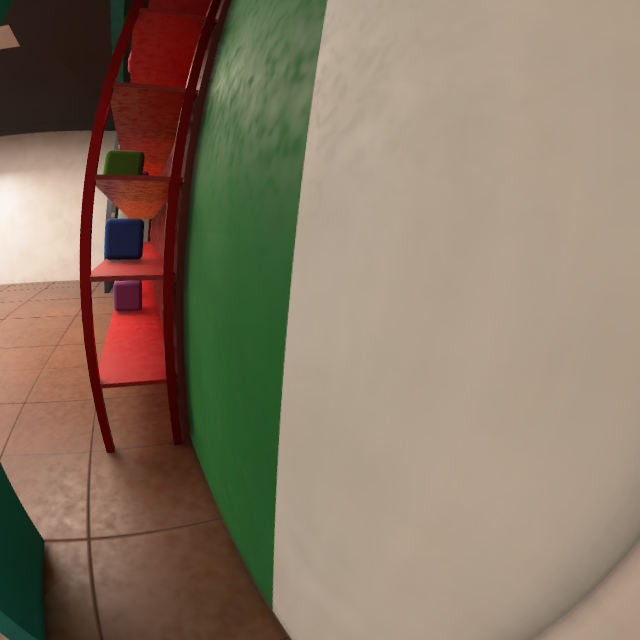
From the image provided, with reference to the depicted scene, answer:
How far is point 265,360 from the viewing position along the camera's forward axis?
45.9 centimetres

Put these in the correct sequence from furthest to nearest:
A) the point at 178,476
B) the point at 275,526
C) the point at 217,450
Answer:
the point at 178,476 → the point at 217,450 → the point at 275,526

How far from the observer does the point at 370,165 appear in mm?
248

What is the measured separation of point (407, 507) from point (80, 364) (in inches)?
94.69

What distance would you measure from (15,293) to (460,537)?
19.555 ft

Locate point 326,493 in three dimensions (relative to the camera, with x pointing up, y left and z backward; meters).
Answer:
(-0.206, -0.008, -0.331)

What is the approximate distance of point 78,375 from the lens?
5.396 feet

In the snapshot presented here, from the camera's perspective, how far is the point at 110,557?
0.620 metres

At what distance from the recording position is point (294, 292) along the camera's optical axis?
37.2cm

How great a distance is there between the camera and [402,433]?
23.2 cm

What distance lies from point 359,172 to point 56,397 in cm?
201.9

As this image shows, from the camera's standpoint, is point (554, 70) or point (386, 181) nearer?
point (554, 70)

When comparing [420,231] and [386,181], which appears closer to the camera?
[420,231]

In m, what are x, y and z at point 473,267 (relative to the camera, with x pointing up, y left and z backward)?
(0.033, -0.095, -0.176)

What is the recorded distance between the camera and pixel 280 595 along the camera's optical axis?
20.50 inches

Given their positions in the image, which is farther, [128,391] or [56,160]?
[56,160]

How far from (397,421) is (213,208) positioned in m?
0.692

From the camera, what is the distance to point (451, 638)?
16.1 centimetres

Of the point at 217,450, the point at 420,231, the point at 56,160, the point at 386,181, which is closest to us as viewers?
the point at 420,231

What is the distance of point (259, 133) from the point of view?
463mm

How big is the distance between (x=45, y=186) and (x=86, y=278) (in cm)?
576.1

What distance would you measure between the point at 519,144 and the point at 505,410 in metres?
0.159

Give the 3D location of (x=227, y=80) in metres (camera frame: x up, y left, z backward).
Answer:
(0.690, 0.266, -0.687)
